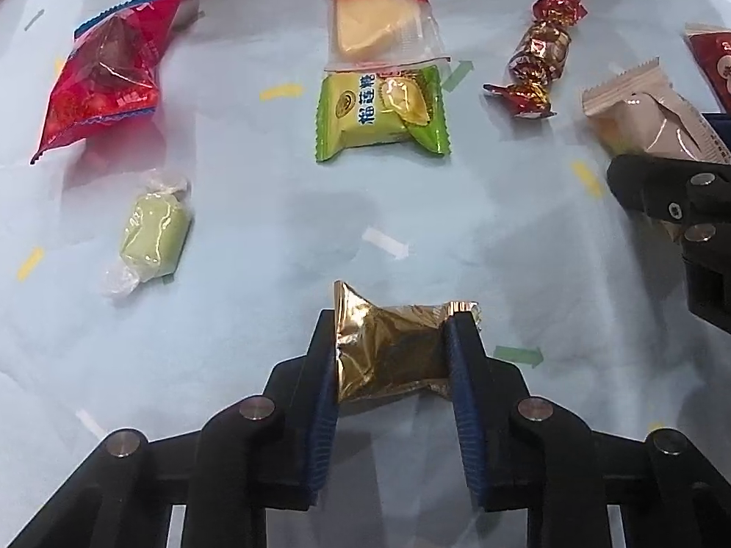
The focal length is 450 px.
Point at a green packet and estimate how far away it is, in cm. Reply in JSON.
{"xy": [361, 107], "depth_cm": 13.7}
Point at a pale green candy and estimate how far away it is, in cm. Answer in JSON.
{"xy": [157, 226], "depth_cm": 12.8}
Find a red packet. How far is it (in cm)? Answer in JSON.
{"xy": [716, 48], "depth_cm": 15.5}
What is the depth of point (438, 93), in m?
0.147
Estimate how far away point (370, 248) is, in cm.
13.5
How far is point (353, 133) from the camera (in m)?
0.139
